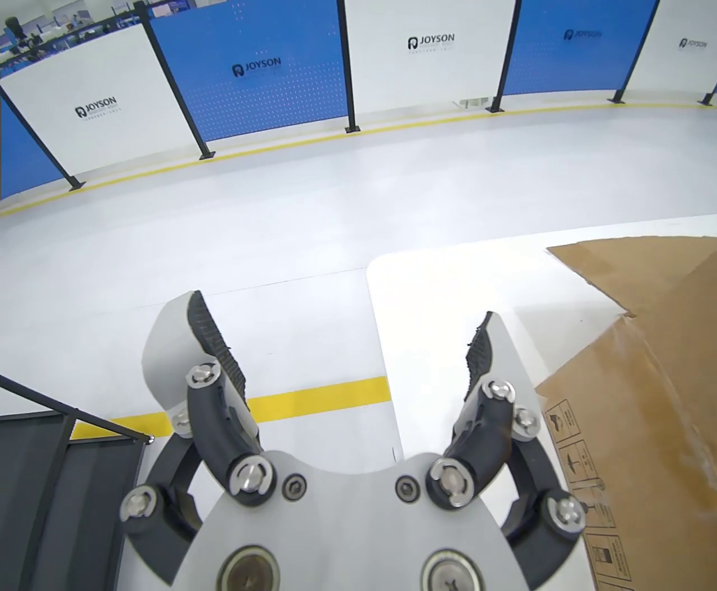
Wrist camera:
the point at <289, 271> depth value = 142.2 cm.
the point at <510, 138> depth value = 208.7 cm.
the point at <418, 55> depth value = 208.1 cm.
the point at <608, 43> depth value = 203.5 cm.
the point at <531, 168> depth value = 180.0 cm.
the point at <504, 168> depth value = 182.0 cm.
